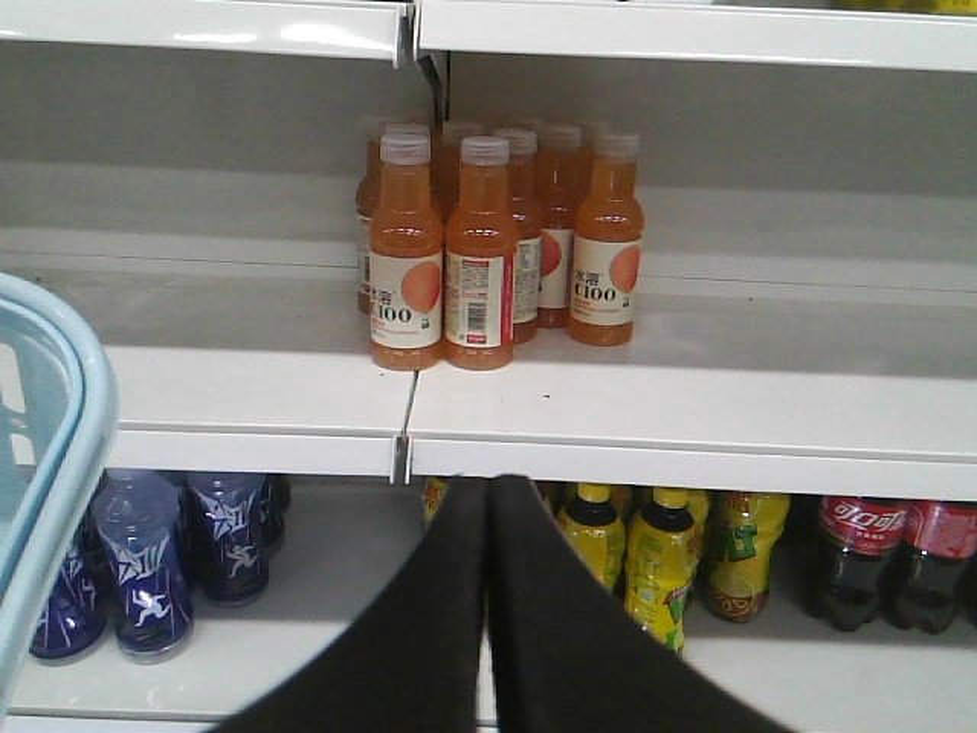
gripper has to go right for the light blue basket? Answer in JSON.
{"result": false}

How far in front of the tool tip does the light blue basket sit along the approach axis, ignoring sideways offset? Use m. Answer in JSON.
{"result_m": 0.139}

